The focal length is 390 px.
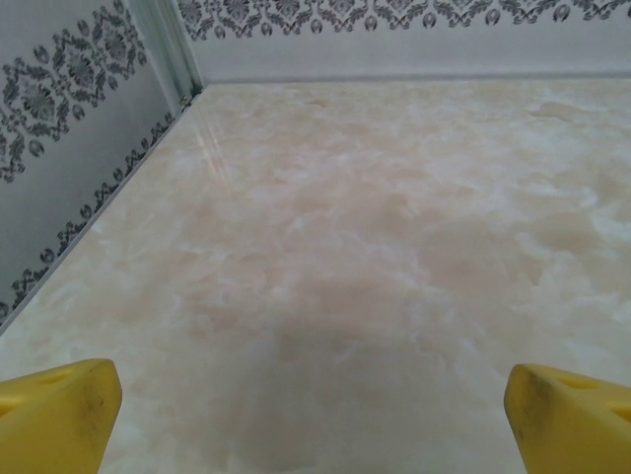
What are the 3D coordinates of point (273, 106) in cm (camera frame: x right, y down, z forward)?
(-3.7, -14.2, 41.0)

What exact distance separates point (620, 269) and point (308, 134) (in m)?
0.257

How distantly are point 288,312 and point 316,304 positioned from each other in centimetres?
1.8

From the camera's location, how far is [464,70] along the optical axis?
0.418m

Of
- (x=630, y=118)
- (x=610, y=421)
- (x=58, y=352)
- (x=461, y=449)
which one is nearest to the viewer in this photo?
(x=610, y=421)

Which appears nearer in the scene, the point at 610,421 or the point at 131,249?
the point at 610,421

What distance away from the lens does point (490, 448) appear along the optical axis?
17.2cm

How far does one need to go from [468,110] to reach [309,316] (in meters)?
0.250

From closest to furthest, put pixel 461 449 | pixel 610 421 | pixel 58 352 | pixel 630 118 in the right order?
1. pixel 610 421
2. pixel 461 449
3. pixel 58 352
4. pixel 630 118

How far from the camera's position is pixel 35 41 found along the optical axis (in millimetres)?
335

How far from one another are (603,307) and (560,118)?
189 mm

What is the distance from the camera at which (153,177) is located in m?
0.355

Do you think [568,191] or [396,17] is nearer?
[568,191]

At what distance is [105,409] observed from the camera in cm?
9.0

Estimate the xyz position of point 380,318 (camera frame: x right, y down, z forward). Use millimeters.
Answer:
(41, 45, 224)

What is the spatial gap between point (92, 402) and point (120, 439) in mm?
142

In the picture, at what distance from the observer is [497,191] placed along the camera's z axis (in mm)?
279

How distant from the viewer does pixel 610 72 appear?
38.2 centimetres

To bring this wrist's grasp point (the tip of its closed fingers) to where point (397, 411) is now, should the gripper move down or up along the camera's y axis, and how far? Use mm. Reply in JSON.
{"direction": "down", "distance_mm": 49}

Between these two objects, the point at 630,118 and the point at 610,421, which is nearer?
the point at 610,421

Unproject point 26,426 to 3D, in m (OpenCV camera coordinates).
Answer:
(-0.049, 0.032, 0.066)

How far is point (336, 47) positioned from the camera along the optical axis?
441 millimetres

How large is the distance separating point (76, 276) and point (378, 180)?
0.239 meters

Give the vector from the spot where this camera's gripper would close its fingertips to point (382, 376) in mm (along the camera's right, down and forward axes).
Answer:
(37, 37, 108)

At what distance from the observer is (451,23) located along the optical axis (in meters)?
0.392

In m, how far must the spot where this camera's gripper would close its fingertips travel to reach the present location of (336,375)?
0.119

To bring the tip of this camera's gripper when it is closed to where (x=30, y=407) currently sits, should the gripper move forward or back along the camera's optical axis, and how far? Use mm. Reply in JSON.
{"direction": "back", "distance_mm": 25}
